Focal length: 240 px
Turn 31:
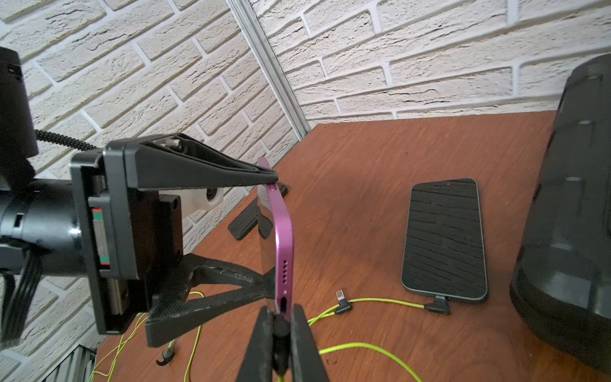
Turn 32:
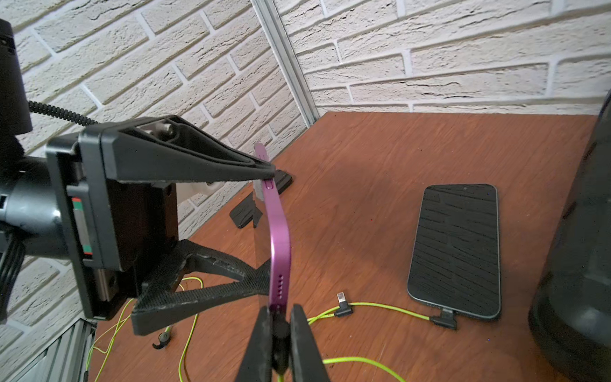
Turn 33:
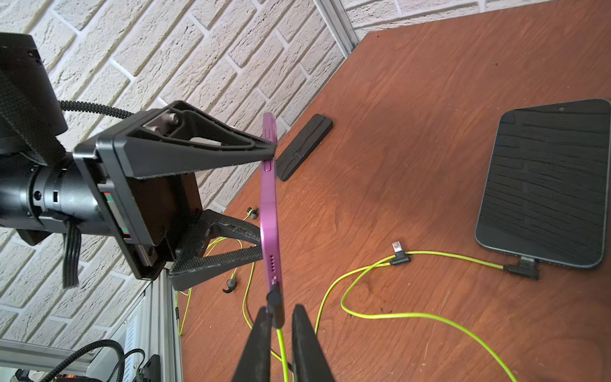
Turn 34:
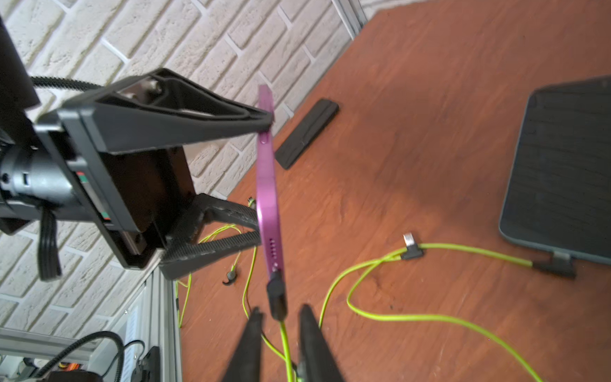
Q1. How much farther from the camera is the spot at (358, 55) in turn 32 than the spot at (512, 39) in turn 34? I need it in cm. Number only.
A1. 20.0

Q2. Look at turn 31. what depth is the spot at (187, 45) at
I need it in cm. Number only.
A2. 50.6

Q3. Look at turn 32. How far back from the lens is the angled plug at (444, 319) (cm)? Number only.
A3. 21.6

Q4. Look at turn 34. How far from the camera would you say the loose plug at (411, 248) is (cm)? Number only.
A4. 23.1

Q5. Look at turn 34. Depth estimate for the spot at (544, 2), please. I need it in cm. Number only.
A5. 28.9

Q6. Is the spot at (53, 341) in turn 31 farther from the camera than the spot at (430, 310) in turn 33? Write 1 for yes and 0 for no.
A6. 1

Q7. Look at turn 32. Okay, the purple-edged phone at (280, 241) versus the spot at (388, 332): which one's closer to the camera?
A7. purple-edged phone at (280, 241)

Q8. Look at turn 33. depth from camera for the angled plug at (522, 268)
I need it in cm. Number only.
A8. 19.9

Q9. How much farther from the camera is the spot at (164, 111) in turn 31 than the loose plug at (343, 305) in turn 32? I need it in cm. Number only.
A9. 23.9

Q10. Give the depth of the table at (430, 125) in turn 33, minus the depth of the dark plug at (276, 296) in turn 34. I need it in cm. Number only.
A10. 22.5

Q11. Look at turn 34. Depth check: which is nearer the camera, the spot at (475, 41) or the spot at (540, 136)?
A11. spot at (540, 136)

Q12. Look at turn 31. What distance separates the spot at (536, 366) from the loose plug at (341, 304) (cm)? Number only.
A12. 14.5

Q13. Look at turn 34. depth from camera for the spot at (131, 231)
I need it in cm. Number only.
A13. 14.0

